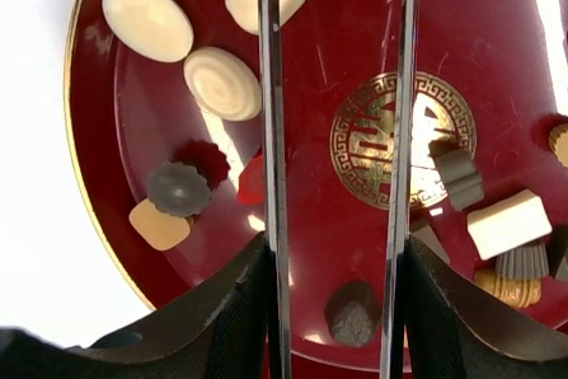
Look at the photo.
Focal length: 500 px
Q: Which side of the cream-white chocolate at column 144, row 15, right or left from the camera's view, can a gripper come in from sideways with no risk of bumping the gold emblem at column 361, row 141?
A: left
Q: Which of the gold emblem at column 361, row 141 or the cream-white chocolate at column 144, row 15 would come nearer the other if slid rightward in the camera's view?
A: the cream-white chocolate
